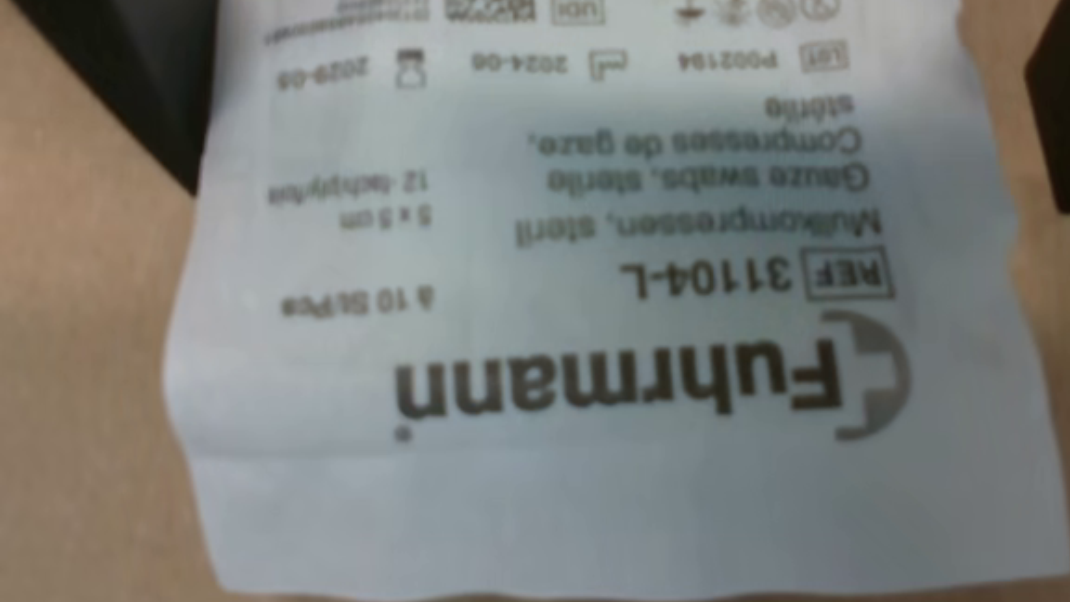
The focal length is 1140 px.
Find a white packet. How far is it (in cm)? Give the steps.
Pixel: (606, 196)
Edges: (201, 175), (1004, 175)
Apparent span = 1004 - 201 = 803 px
Physical span ≈ 7.1 cm
Distance from the camera = focal length · physical span / apparent span = 1140 · 7.1 / 803 = 10.1 cm
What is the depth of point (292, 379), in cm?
9.1
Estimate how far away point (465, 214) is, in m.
0.096
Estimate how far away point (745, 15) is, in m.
0.106
